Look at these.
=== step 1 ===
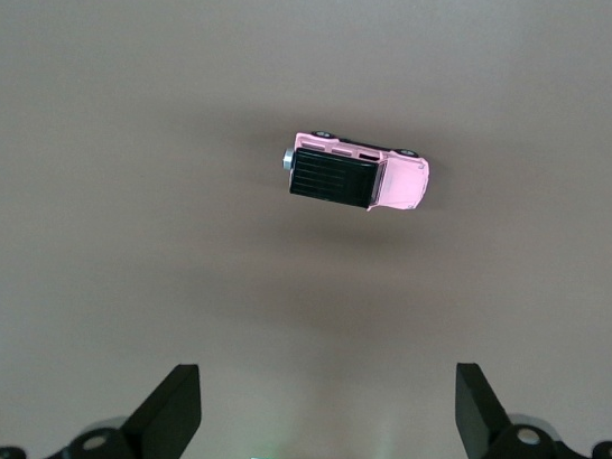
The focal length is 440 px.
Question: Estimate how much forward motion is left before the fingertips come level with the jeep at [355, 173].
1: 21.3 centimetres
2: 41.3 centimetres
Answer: 1

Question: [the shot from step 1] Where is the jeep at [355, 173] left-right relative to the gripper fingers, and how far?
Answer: right by 0.9 centimetres

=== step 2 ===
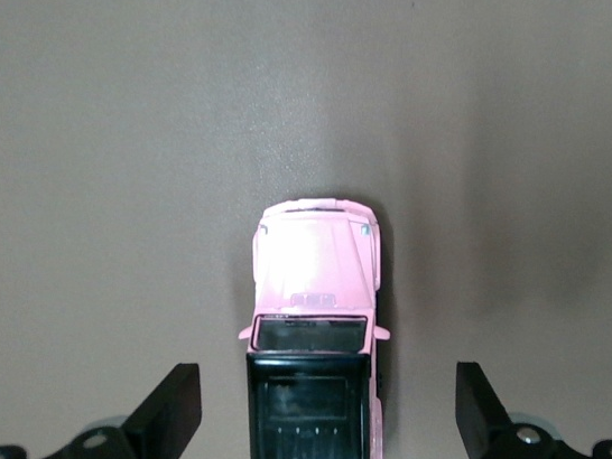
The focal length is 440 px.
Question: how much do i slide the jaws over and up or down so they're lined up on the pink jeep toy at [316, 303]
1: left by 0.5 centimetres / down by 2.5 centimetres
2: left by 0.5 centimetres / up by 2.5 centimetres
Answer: 2

